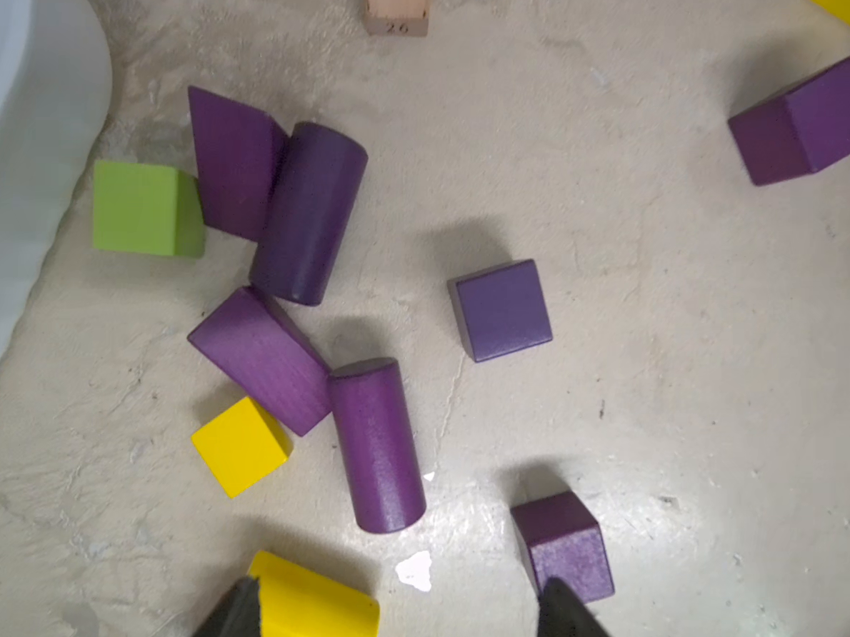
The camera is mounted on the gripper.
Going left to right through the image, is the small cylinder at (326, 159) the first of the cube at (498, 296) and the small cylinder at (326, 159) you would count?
yes

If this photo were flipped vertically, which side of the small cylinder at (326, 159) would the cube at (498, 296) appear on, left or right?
right

